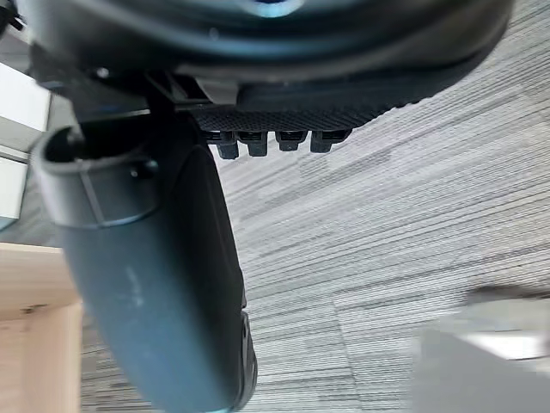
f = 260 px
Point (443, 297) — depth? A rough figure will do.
~49 cm
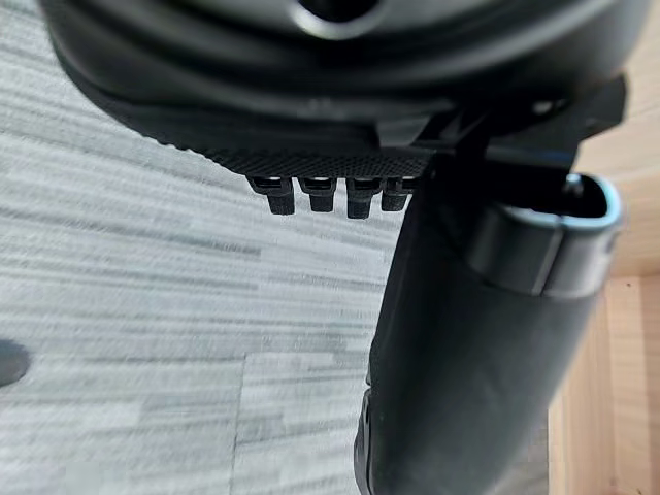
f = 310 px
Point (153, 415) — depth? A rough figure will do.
~51 cm
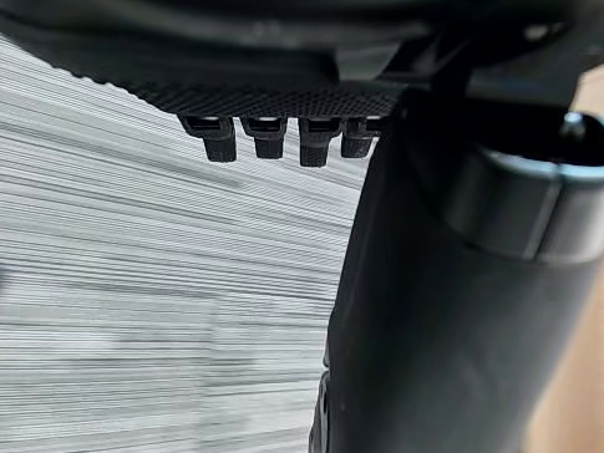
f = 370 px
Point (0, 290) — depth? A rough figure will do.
~49 cm
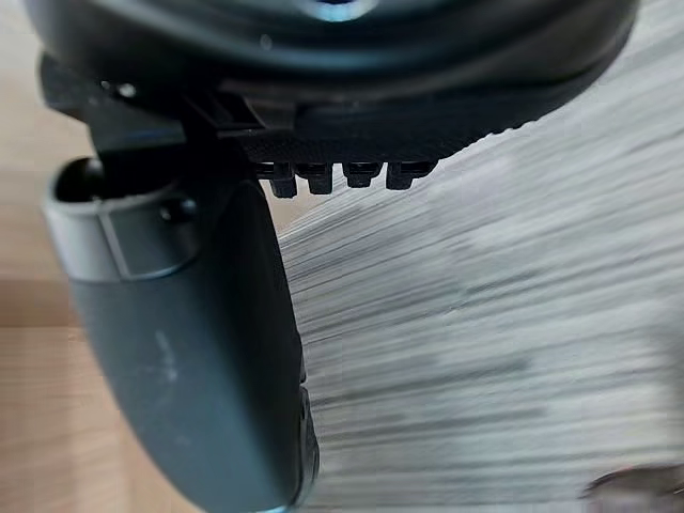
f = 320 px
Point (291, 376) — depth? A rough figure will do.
~8 cm
